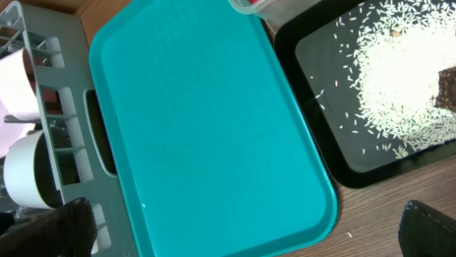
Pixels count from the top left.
To grasp the teal tray at pixel (x=230, y=195), the jaws have to slide left.
The Euclidean distance from the gripper fingertips to the black tray at pixel (x=357, y=170) is 27 cm.
Along where the gripper points, the separation between its tips and the teal tray at pixel (x=230, y=195) is 25 cm.
